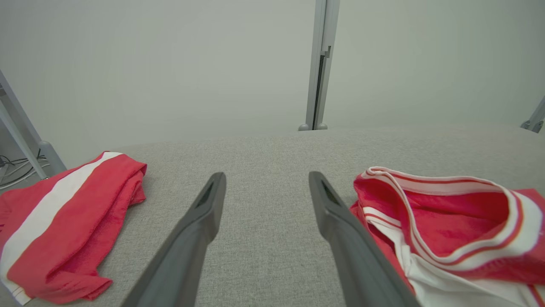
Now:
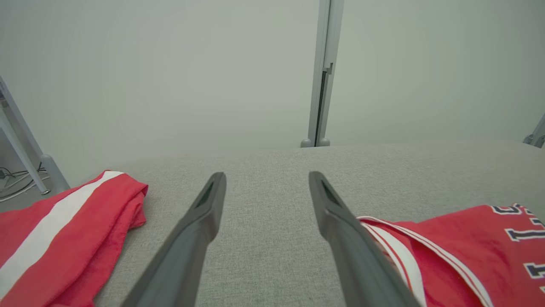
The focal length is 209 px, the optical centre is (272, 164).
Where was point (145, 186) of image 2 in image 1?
[144, 165]
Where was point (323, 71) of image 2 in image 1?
[321, 55]
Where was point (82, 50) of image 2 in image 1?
[77, 34]
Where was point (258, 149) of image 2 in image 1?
[256, 134]
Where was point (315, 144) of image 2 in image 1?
[312, 127]
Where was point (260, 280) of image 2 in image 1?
[255, 249]
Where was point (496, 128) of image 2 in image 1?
[493, 114]
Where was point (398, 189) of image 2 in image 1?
[390, 168]
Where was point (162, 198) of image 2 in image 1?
[161, 178]
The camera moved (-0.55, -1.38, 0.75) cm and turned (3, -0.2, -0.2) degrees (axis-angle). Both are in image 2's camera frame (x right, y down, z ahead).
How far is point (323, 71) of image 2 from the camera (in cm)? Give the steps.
Match in image 1: (321, 55)
Lens distortion: small
With the camera's turn undone = (321, 55) rotated by (-3, 0.2, 0.2) degrees = (321, 69)
Parallax in x = 321 − 323 = -2 px, too small to triangulate
Estimated depth ≈ 68.8 cm
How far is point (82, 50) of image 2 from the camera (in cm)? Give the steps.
Match in image 1: (77, 34)
Lens distortion: too large to triangulate
Estimated depth ≈ 57.3 cm
